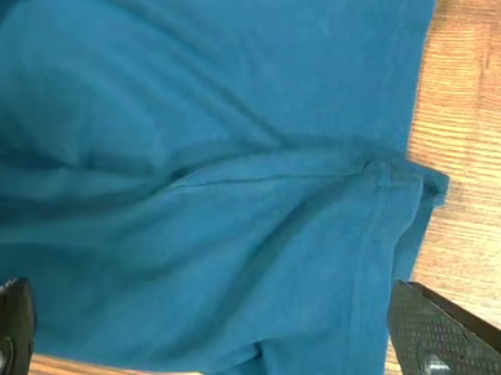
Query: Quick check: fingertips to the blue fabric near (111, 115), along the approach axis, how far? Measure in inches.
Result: approx. 8.5 in
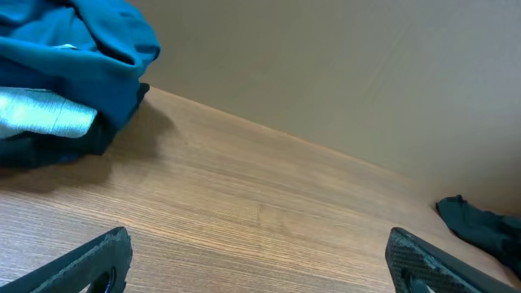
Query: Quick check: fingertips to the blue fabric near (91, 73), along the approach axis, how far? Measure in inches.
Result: approx. 8.7 in
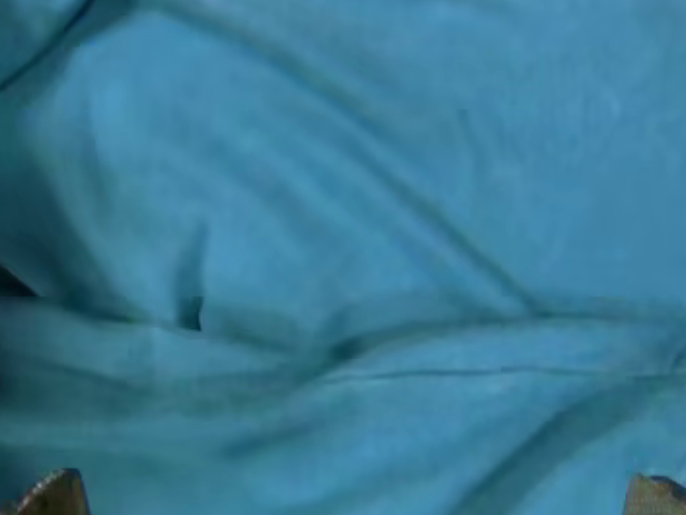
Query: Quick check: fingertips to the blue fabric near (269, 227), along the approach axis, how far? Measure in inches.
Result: approx. 7.3 in
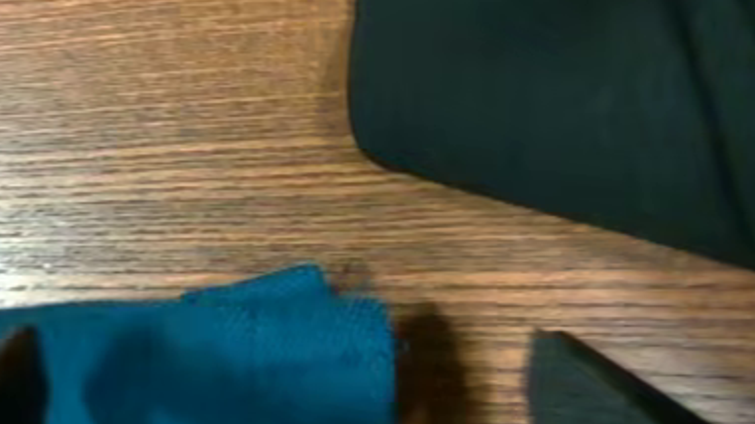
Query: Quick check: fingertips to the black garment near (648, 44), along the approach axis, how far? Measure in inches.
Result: approx. 0.8 in
